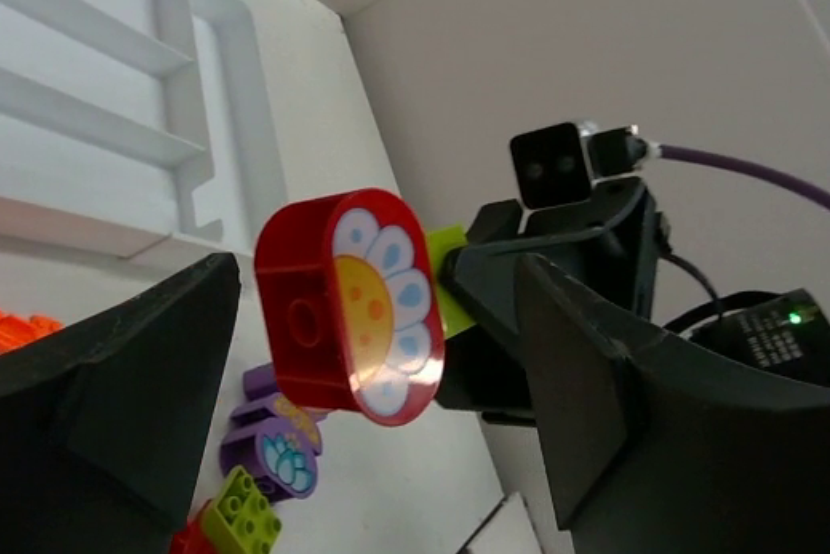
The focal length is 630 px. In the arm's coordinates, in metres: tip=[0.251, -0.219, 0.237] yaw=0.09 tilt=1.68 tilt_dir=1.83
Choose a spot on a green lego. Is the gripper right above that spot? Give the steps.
Green lego: pixel (239, 521)
Where the gripper would land: (335, 288)
Offset right in the image ≈ 0.157 m, ignoring height (the point only appears left of the landing spot because of the viewpoint)
Offset up in the image ≈ 0.044 m, ignoring height (the point only appears below the landing spot because of the viewpoint)
Image right, in the arm's axes = (cos(yaw), sin(yaw)) = (cos(0.09), sin(0.09)) = (0.996, 0.090)
Image up, in the arm's axes = (-sin(yaw), cos(yaw)) = (-0.090, 0.996)
Move = offset right × image right + offset up × image up = 0.157 × (0.996, 0.090) + 0.044 × (-0.090, 0.996) = (0.152, 0.058) m
Goal = tip + move = (0.251, -0.219) + (0.152, 0.058) = (0.403, -0.161) m
Distance to move = √(0.152² + 0.058²) = 0.163 m
Lined up (within 0.02 m)? 0.163 ≥ 0.02, so no
